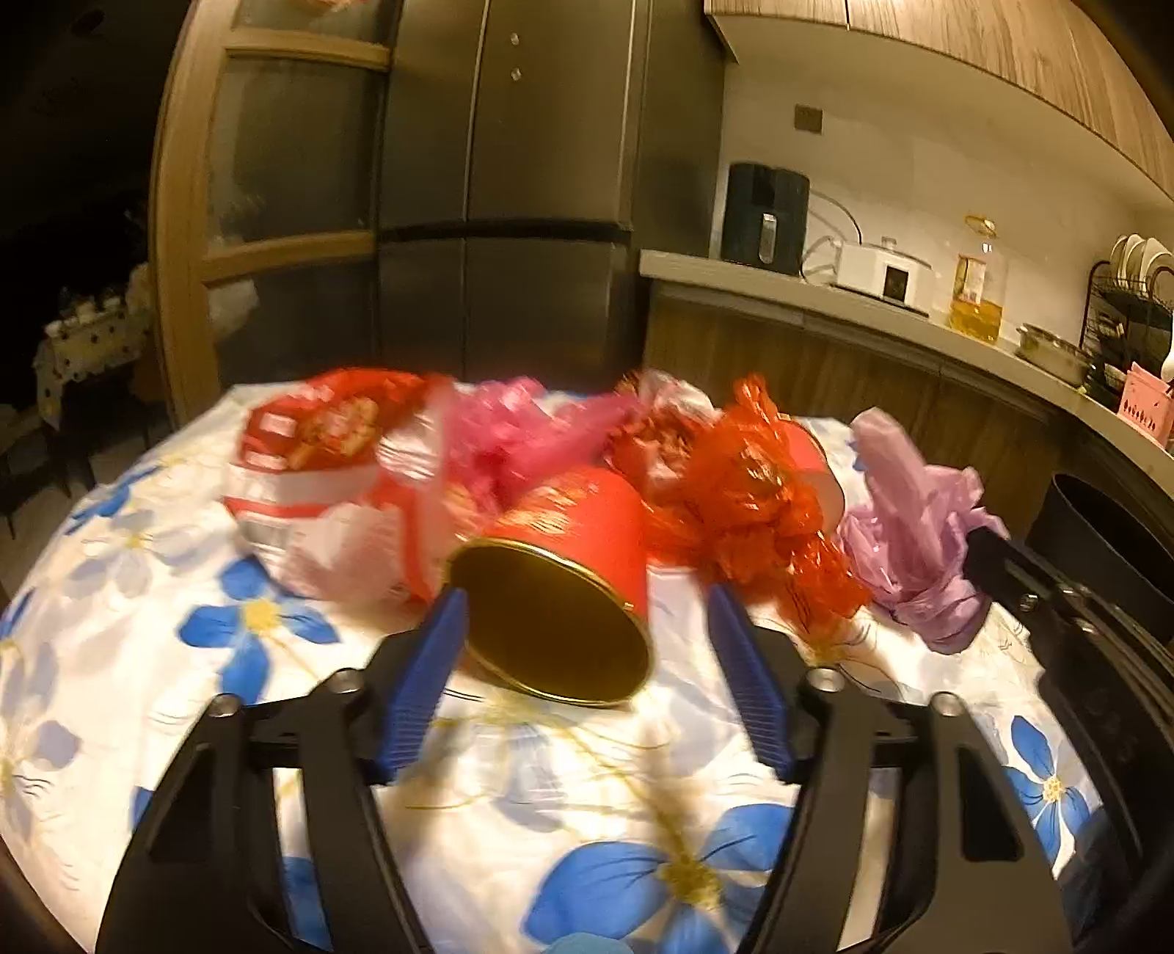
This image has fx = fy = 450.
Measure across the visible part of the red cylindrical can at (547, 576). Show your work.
True span ≈ 8.1 cm
Edge pixels: (541, 486), (556, 699)
Apparent span = √((556 - 541)² + (699 - 486)²) = 214 px
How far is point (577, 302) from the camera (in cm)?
81.2
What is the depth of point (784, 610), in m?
0.20
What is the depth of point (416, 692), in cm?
7.6
